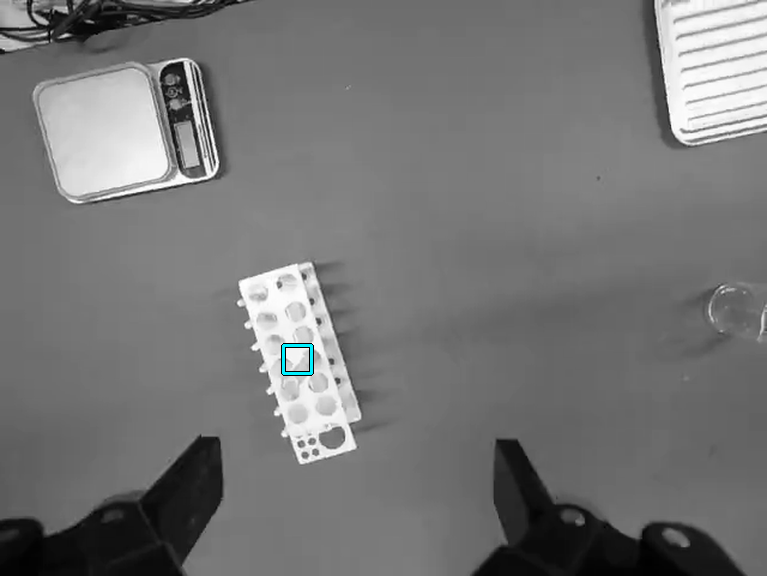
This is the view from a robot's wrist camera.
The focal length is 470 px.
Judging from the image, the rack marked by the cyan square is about 22.6 cm long.
